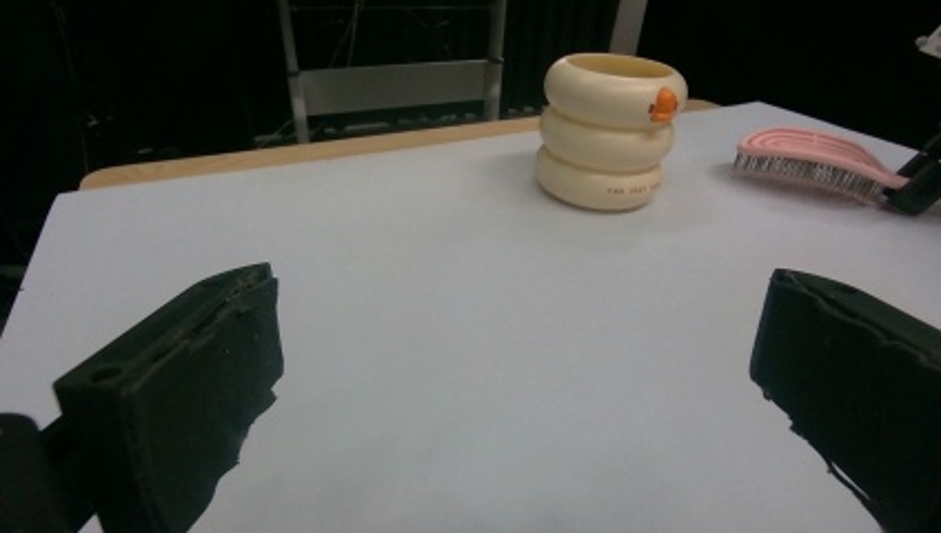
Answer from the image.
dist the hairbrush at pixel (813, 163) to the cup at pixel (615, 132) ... 8.3 inches
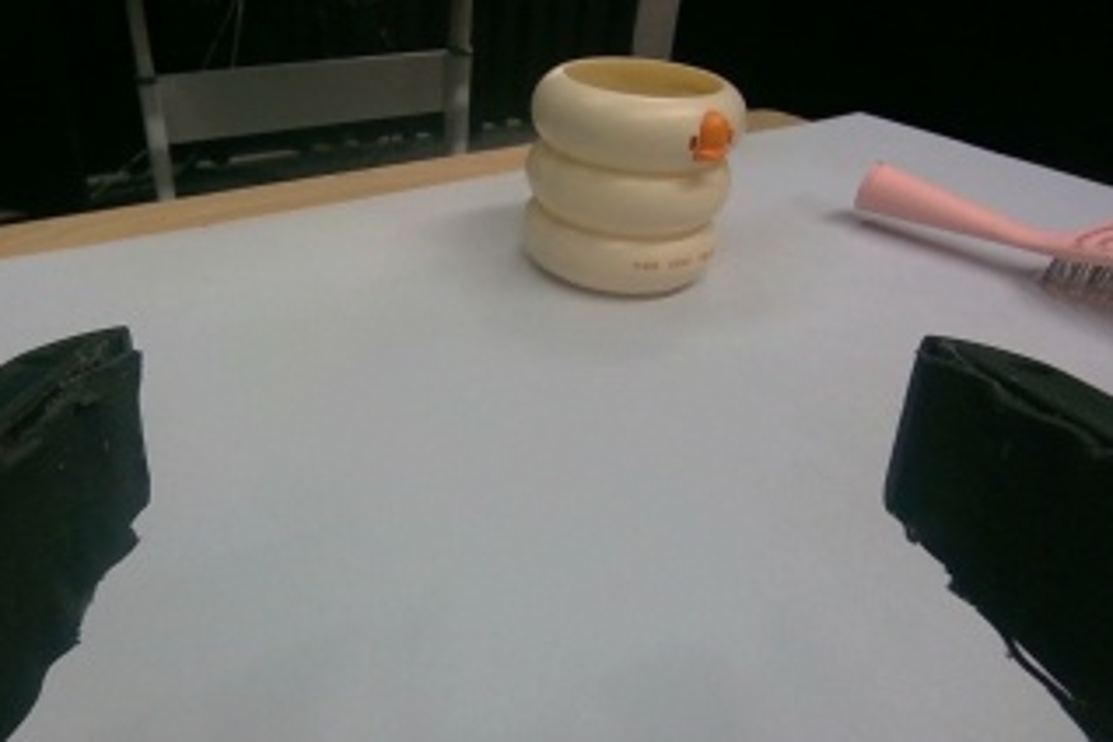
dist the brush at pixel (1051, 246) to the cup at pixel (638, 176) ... 9.6 inches
